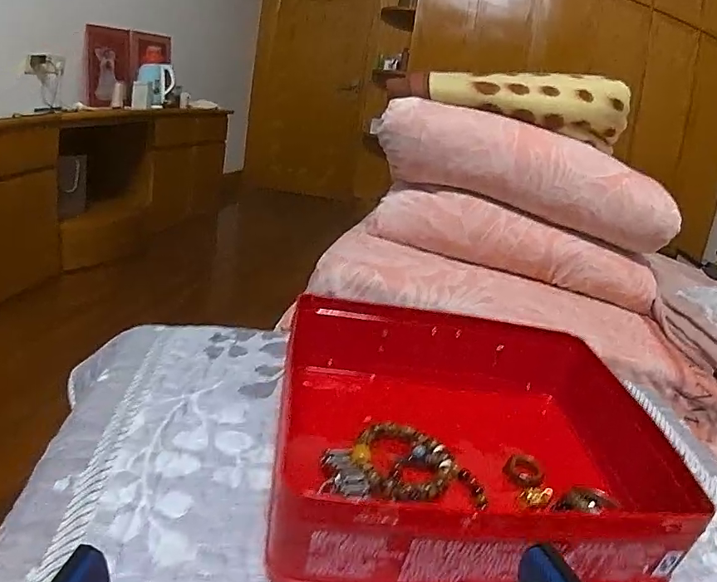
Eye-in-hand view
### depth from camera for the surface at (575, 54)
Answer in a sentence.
The surface at (575, 54) appears at a camera distance of 289.5 cm.

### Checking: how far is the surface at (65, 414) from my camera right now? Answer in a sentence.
The z-distance from the camera to the surface at (65, 414) is 102.9 cm.

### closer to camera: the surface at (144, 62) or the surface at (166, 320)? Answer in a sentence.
Between the surface at (144, 62) and the surface at (166, 320), the one more in the foreground is the surface at (166, 320).

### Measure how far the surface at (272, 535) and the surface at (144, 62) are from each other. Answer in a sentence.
The 3D distance between the surface at (272, 535) and the surface at (144, 62) comes to 289.2 cm.

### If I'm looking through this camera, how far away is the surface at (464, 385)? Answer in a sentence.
The distance from the camera to the surface at (464, 385) is 42.9 cm.

